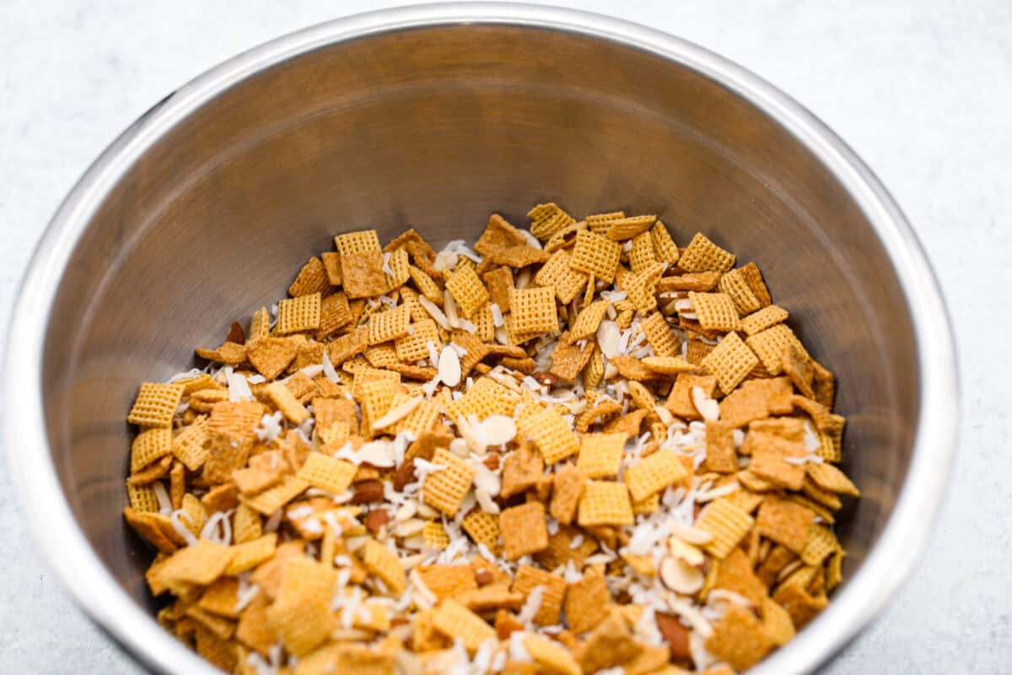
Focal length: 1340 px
the golden square cereal @ (x=447, y=483) z distance from camera: 43 cm.
estimated depth of the square corn cereal piece @ (x=196, y=564): 41 cm.
the spot at (x=600, y=481) z-depth: 43 cm.
depth reading for the spot at (x=468, y=561): 43 cm.
the spot at (x=318, y=396) camera range: 47 cm.
the spot at (x=355, y=27) depth from viewpoint: 46 cm.
the square corn cereal piece @ (x=196, y=564) to the golden square cereal @ (x=447, y=483) dist: 8 cm.
